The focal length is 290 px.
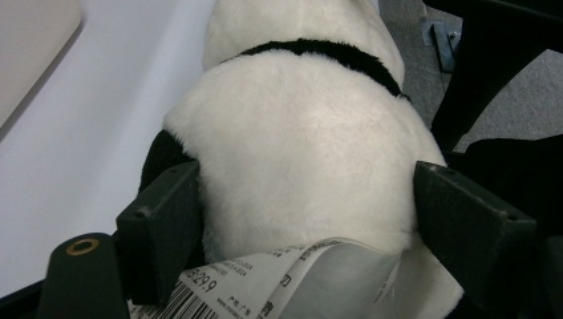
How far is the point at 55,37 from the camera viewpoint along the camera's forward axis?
0.257 meters

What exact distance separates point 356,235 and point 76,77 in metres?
0.292

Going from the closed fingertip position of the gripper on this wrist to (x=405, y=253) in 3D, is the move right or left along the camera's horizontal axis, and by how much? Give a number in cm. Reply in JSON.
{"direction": "right", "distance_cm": 3.1}

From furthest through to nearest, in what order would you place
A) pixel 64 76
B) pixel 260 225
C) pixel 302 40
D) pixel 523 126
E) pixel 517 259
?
1. pixel 523 126
2. pixel 64 76
3. pixel 302 40
4. pixel 260 225
5. pixel 517 259

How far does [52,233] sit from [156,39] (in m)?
0.197

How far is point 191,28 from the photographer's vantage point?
0.297 m

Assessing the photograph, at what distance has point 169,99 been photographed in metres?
0.257

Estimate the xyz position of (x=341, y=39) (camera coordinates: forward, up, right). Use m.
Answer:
(0.145, 0.061, 0.030)

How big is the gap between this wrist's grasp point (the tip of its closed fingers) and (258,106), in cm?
3.5

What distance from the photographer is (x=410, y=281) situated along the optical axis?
0.311ft

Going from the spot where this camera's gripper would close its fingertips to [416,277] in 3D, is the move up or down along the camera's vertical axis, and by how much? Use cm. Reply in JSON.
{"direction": "down", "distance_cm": 3.1}

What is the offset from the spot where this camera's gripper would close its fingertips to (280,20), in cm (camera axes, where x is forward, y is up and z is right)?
(3.5, 7.9, -1.0)

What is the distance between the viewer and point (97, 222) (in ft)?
0.676

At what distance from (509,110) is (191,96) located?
1333mm

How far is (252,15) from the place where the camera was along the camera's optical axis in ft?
0.510

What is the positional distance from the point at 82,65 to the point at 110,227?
0.538ft

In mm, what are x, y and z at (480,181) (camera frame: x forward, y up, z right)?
(324, -25, 225)

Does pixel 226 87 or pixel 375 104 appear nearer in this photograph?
pixel 375 104

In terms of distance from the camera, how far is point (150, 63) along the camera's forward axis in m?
0.274

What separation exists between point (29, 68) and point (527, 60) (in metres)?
0.516

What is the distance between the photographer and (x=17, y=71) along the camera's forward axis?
0.231 m

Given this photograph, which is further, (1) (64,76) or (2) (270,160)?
(1) (64,76)

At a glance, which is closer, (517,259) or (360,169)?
(517,259)

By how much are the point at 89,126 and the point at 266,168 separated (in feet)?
0.673

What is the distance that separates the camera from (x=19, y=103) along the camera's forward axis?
237mm

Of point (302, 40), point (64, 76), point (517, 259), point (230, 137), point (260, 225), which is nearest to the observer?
point (517, 259)

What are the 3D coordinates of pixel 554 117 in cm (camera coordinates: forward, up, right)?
(107.8, 15.8, 102.7)
